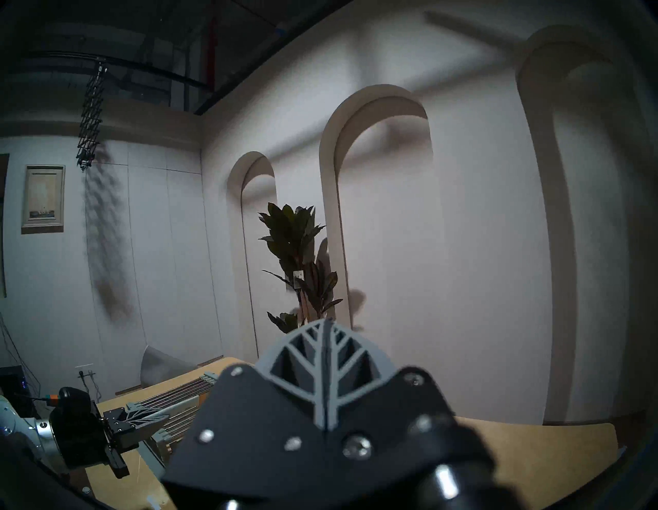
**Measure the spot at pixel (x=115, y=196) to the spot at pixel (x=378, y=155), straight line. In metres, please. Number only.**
2.39

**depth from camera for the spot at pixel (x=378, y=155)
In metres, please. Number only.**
1.73

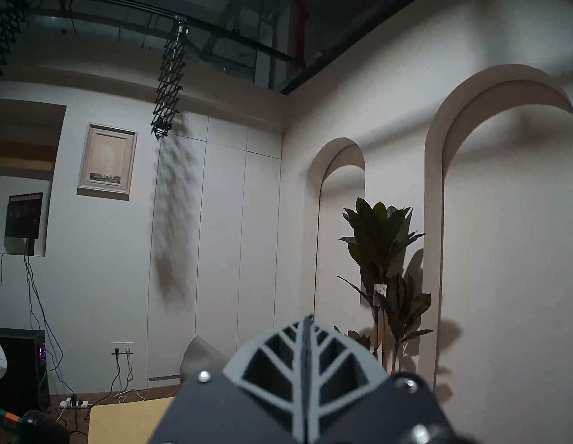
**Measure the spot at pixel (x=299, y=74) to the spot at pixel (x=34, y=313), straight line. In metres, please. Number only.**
3.18

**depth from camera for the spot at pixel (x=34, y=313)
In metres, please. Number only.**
1.91

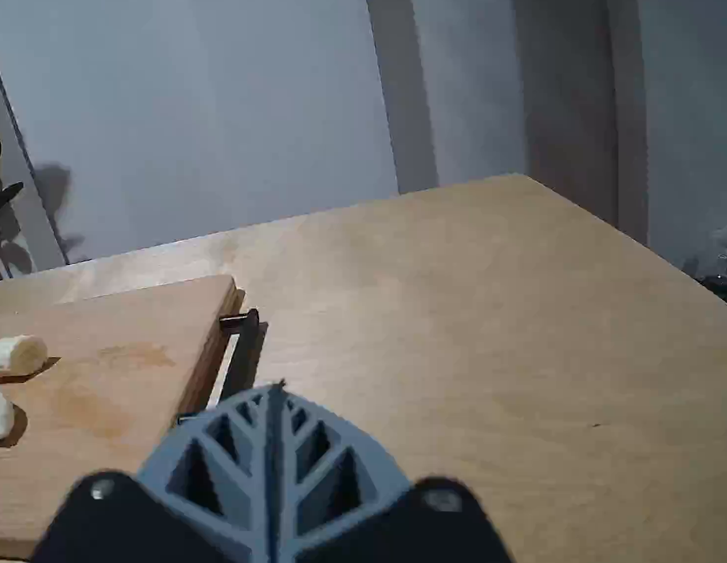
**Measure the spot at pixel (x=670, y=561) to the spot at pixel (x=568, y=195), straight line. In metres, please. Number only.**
1.78

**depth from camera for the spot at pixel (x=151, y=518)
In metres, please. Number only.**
0.06

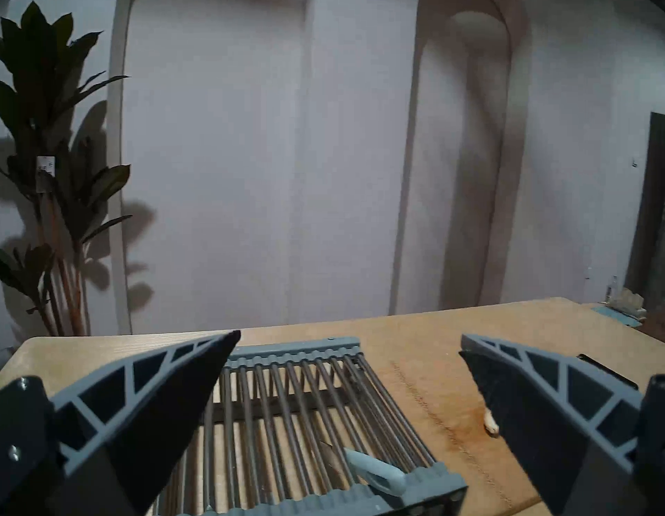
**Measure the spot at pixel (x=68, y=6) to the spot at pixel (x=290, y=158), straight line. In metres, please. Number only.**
1.12

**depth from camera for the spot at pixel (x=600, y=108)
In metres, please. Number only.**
1.94

